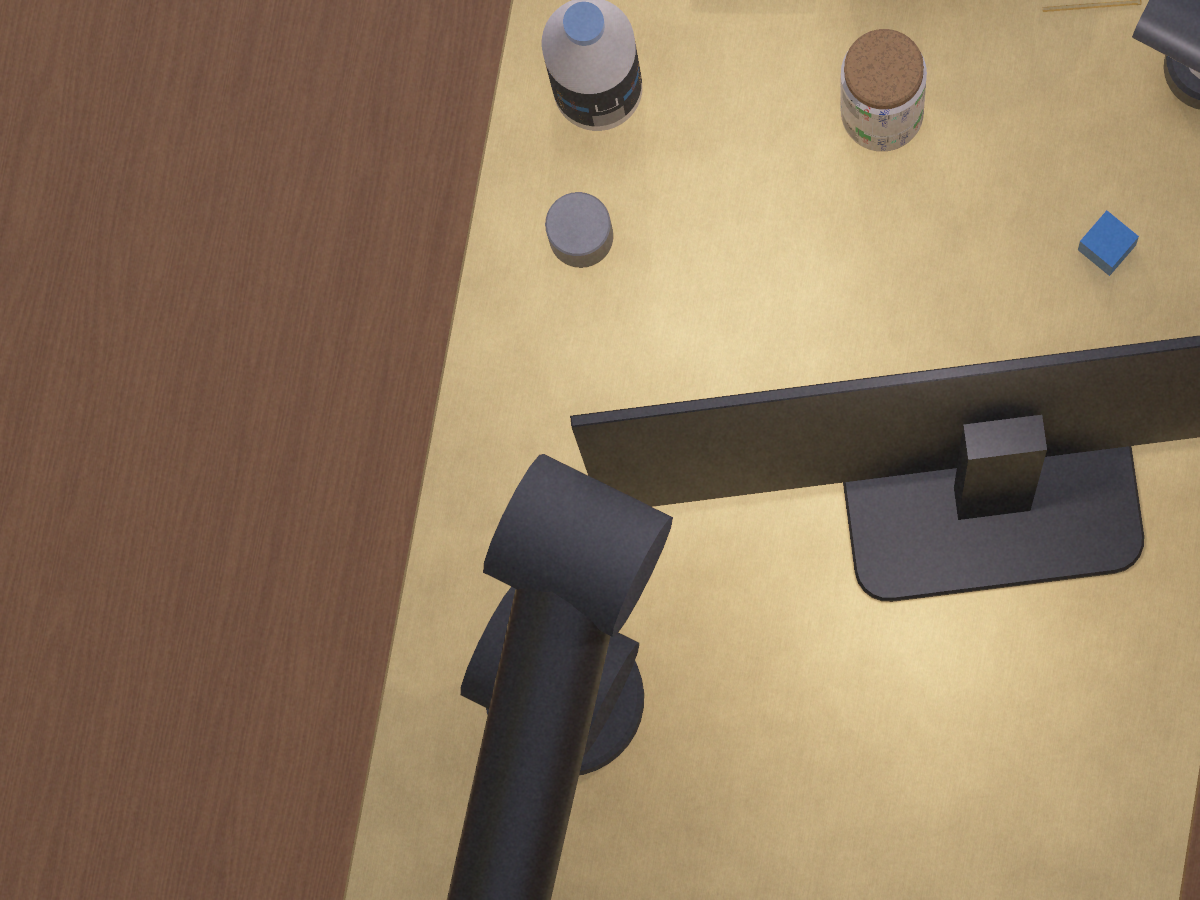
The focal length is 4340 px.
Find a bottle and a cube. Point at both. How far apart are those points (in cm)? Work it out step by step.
Bottle: at (592, 64), depth ≈ 321.2 cm
Cube: at (1108, 243), depth ≈ 329.1 cm
Gap across the image ≈ 41.2 cm
Depth gap = 329.1 - 321.2 = 7.9 cm
Distance = sqrt(gap across the image^2 + depth gap^2) = sqrt(41.2^2 + 7.9^2) = 42.0 cm
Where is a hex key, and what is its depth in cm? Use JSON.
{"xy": [1091, 5], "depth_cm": 335.3}
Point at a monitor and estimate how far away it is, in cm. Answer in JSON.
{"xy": [933, 461], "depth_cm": 316.8}
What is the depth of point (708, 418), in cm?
289.1
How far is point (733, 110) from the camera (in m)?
3.358
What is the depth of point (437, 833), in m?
3.274
